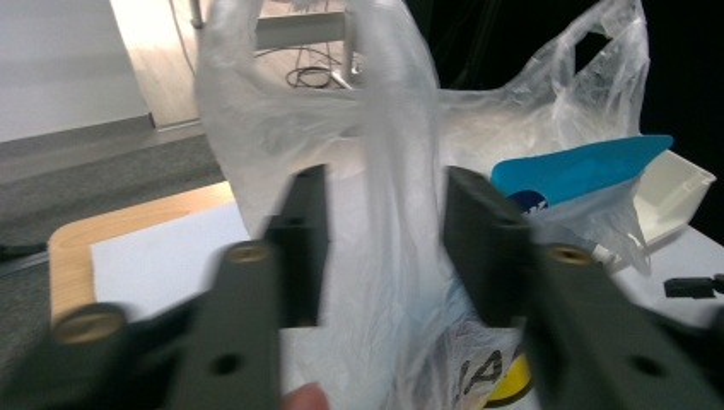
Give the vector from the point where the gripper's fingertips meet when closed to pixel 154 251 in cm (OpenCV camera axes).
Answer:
(-23.4, 4.5, 28.7)

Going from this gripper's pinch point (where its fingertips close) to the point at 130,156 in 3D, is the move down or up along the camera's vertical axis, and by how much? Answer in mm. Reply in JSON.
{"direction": "up", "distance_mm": 199}

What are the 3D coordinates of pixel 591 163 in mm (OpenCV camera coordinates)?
(117, -21, 186)

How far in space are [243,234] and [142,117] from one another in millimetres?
1434

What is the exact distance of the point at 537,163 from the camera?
0.558 ft

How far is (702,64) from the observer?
0.74 meters

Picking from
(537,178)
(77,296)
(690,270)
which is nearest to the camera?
(537,178)

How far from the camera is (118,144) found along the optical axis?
4.951 ft

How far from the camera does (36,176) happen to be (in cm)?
132.9

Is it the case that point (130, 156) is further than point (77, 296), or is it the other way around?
point (130, 156)

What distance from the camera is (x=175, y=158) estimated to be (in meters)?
1.49

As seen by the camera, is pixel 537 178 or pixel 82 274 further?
pixel 82 274

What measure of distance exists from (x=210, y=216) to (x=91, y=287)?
139 mm

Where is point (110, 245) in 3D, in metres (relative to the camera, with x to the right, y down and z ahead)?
(-0.273, 0.045, 0.400)

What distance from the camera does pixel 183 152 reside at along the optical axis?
1.52 metres

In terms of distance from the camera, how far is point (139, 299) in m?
0.36

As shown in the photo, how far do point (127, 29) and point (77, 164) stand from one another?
1.32 metres

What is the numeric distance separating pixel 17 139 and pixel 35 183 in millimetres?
209

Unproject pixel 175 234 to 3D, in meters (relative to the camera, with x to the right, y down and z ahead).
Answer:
(-0.211, 0.035, 0.420)

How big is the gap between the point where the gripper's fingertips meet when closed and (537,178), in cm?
10.1

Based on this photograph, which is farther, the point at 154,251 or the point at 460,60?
the point at 460,60

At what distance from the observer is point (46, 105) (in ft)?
4.41

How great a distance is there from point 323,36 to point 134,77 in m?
0.89

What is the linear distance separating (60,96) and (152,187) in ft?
1.55

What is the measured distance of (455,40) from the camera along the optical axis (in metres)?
1.47

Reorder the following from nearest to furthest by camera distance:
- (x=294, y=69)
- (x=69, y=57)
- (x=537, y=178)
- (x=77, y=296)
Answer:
(x=537, y=178), (x=77, y=296), (x=69, y=57), (x=294, y=69)

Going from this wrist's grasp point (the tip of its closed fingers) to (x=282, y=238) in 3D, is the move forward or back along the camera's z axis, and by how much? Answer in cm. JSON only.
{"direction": "back", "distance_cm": 3.2}
